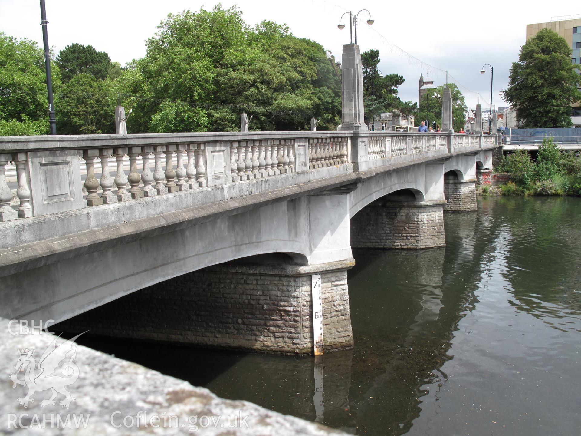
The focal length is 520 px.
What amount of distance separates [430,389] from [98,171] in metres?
8.71

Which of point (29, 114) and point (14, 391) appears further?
point (29, 114)

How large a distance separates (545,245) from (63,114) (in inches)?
1712

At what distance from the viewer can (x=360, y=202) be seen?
14.9m

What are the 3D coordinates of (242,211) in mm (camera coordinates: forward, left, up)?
(7945, 742, 95)

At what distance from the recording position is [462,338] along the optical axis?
13.1m

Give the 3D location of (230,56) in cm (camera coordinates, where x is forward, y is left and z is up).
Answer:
(3694, 429, 1154)

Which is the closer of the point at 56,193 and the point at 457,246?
the point at 56,193

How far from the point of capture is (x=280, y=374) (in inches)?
421

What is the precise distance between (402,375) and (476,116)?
3336 centimetres

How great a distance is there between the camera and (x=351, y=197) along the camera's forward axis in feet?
45.4

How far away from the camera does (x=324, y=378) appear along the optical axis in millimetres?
10547

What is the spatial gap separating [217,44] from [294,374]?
33.0 m

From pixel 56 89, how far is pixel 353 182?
4473cm

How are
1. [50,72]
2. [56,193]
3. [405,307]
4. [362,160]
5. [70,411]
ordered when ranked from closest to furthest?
[70,411], [56,193], [50,72], [362,160], [405,307]

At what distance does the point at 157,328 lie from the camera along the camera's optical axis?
12.2 m

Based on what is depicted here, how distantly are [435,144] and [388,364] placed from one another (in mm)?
13690

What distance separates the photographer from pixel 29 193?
4590 mm

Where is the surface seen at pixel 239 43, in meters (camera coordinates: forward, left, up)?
(40.34, 3.98, 13.59)

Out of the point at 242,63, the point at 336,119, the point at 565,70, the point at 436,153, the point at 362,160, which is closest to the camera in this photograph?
the point at 362,160

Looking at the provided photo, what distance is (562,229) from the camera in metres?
26.8

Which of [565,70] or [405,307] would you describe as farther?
[565,70]

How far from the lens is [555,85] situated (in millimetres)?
57188
